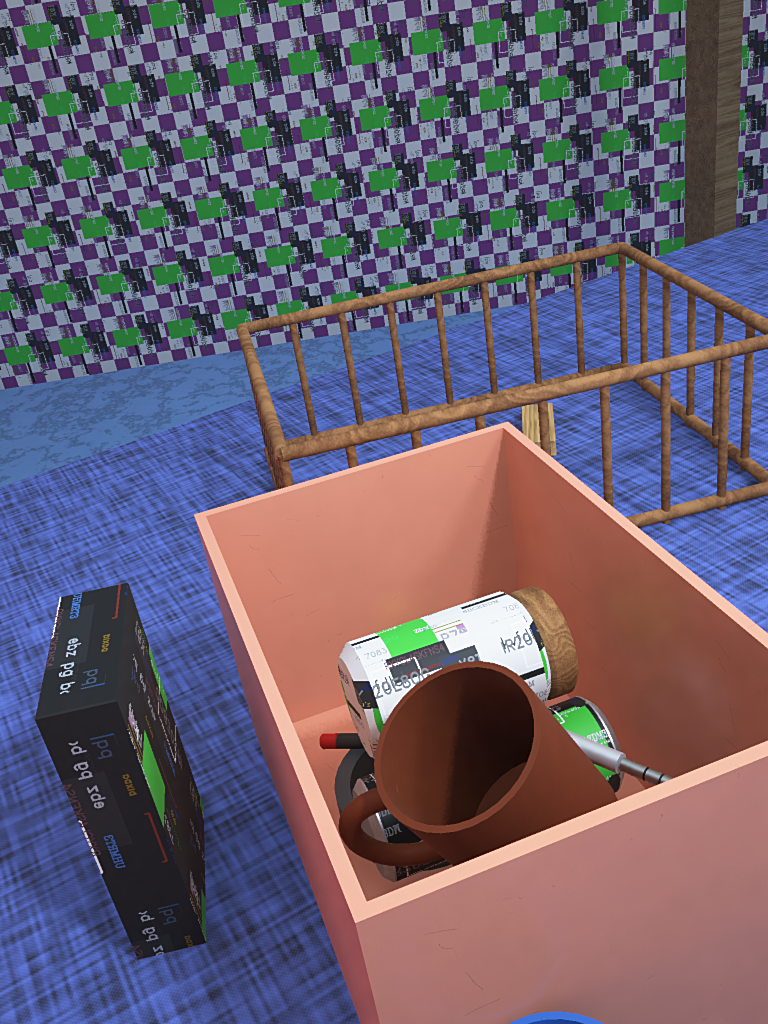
Query: depth from camera for the box at (x=125, y=768)
(in cm) Roughly is fine.
Result: Approximately 45 cm.
Query: How far from the camera would you say the jar at (x=456, y=637) is (cm)? Roughly is fine.
Result: That's 48 cm.
Query: Can you tell how far the surface at (x=722, y=318) is from the camera (cm)? Roughly is fine.
Result: Roughly 83 cm from the viewpoint.
Query: What is the distance between the jar at (x=456, y=637) and the surface at (x=373, y=711), measured point to point (cm)? Roughly is fine.
Result: I get 5 cm.
Query: How much farther into the scene does the surface at (x=493, y=125) lie than the mug at (x=470, y=768) (cm)? Roughly is fine.
Result: It's 273 cm deeper.
